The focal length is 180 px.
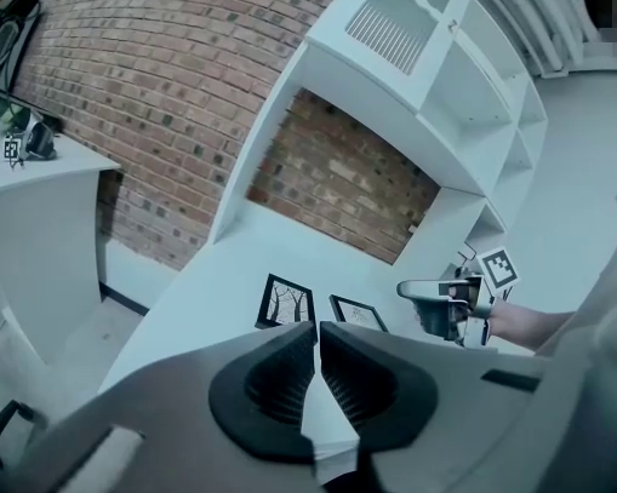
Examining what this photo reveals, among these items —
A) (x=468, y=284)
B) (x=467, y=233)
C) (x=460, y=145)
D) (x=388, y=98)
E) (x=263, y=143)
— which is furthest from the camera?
(x=460, y=145)

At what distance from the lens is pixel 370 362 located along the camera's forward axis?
0.066m

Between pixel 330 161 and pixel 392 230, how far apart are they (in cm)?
43.7

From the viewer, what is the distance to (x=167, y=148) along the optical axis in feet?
1.834

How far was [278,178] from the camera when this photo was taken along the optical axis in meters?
0.669

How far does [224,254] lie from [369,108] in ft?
1.841

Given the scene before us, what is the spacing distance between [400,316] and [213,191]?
32.40 inches

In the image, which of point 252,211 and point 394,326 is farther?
point 252,211

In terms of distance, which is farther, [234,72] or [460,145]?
[460,145]

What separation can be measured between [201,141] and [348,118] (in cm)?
56.4

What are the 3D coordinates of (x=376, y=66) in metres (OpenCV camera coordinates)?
(0.145, -0.387, 0.275)

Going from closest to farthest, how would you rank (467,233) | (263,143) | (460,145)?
(263,143) < (467,233) < (460,145)

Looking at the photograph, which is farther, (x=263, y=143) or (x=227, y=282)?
(x=263, y=143)

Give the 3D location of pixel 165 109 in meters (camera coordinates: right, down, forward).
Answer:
(-0.556, -0.512, 0.492)

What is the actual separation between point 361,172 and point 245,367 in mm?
761

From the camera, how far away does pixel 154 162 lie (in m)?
0.572

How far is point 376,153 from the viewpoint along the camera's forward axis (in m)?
0.665

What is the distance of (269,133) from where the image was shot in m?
0.479

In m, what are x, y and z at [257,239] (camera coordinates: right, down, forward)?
(-0.164, -0.023, 0.583)

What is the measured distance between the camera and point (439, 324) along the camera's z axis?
0.831ft

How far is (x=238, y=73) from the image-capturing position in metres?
0.480

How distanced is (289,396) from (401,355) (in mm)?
62

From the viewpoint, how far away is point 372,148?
655 mm
